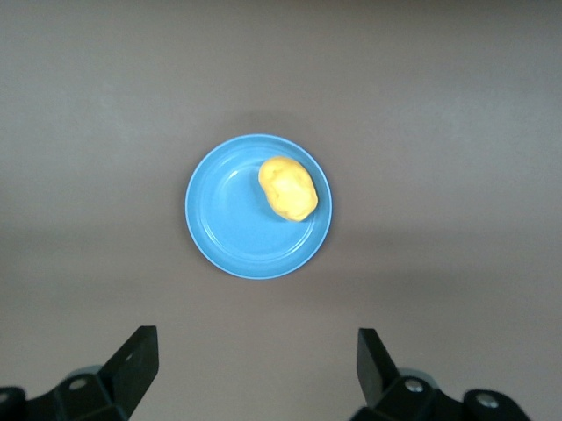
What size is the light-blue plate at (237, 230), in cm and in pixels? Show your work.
Actual span: about 19.6 cm
Edges: (185, 206), (331, 206)
Apparent span = 331 - 185 = 146 px
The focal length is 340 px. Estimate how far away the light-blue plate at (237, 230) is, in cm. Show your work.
Distance = focal length * actual span / apparent span = 340 * 19.6 / 146 = 45.6 cm
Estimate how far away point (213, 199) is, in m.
0.464
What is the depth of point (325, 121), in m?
0.470
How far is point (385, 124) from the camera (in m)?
0.474
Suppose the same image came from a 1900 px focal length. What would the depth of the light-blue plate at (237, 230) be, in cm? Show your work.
Distance = focal length * actual span / apparent span = 1900 * 19.6 / 146 = 255.1 cm
